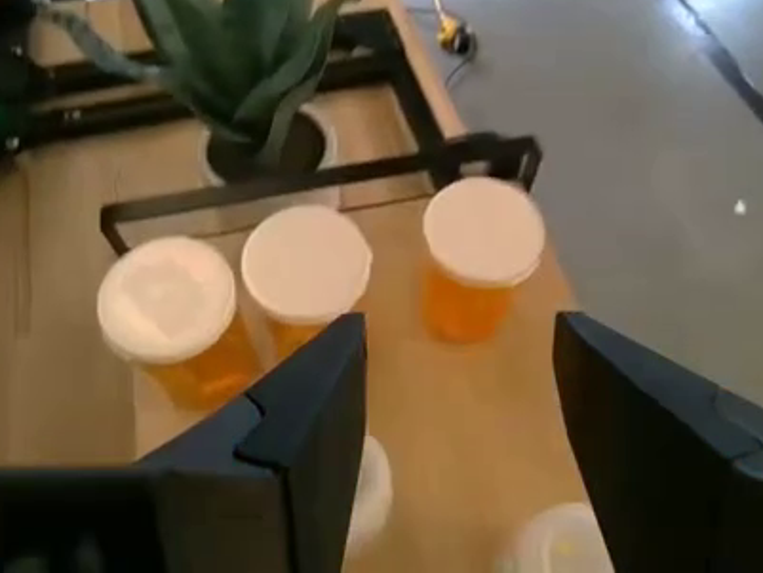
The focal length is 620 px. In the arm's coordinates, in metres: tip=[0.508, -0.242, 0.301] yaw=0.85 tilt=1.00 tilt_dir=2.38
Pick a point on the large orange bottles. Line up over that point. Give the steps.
Large orange bottles: at (307, 278)
Going straight down, the gripper lands at: (412, 521)
Offset right in the picture ≈ -0.041 m
Offset up in the picture ≈ 0.063 m
Picture right, in the arm's axes = (cos(yaw), sin(yaw)) = (cos(0.85), sin(0.85)) = (0.660, 0.751)
Picture up, in the arm's axes = (-sin(yaw), cos(yaw)) = (-0.751, 0.660)
Move = offset right × picture right + offset up × picture up = -0.041 × (0.660, 0.751) + 0.063 × (-0.751, 0.660) = (-0.074, 0.011) m
New position = tip + move = (0.508, -0.242) + (-0.074, 0.011) = (0.434, -0.231) m
Distance to move = √((-0.074)² + 0.011²) = 0.075 m
Lined up before moving (within 0.02 m)? 0.075 ≥ 0.02, so no
